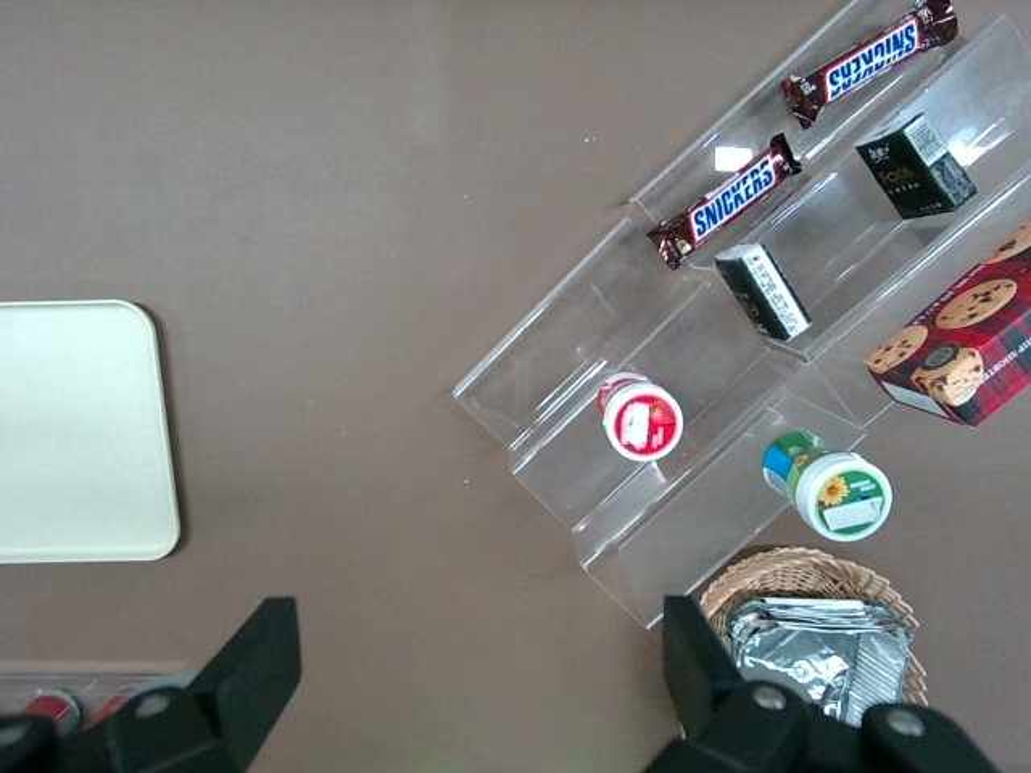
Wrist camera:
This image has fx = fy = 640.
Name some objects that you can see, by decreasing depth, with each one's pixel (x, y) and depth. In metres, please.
- round wicker basket: [782, 570], 0.621 m
- chocolate candy bar: [679, 235], 0.502 m
- chocolate candy bar: [757, 282], 0.417 m
- white red-labeled jar: [641, 421], 0.411 m
- white green-lidded jar: [841, 495], 0.370 m

